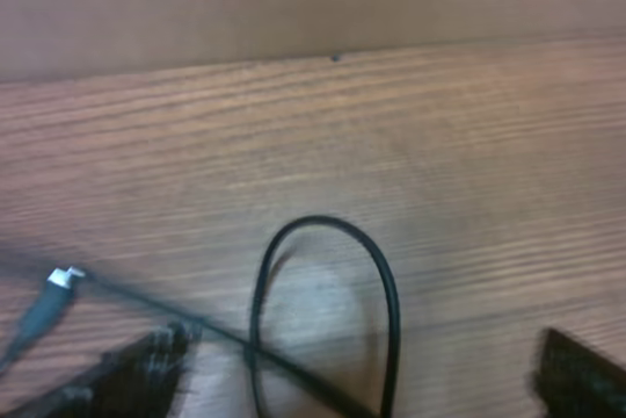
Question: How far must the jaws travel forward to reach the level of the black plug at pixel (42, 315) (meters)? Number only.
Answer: 0.059

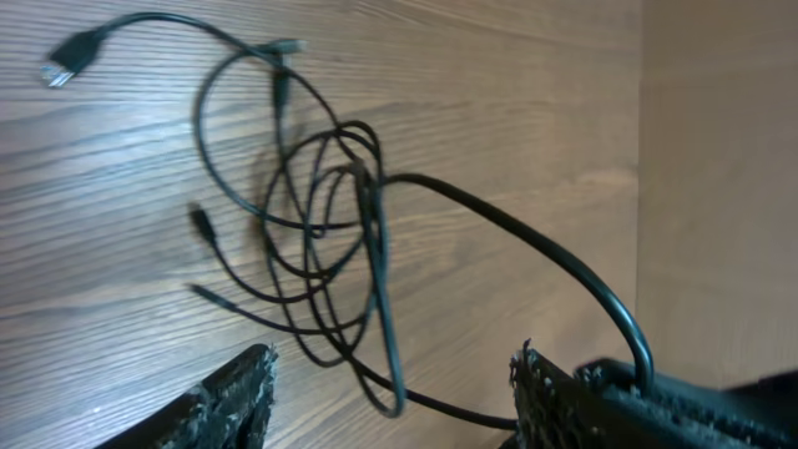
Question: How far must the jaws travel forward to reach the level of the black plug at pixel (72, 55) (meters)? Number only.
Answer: 0.199

